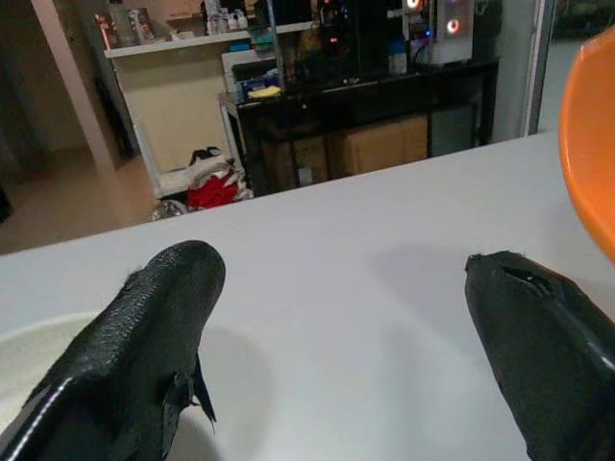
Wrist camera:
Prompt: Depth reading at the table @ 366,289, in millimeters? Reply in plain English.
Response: The camera sees the table @ 366,289 at a depth of 344 mm.

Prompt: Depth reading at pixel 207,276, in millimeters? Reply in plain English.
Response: The camera sees pixel 207,276 at a depth of 91 mm.

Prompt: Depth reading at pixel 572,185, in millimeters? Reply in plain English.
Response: The camera sees pixel 572,185 at a depth of 203 mm.

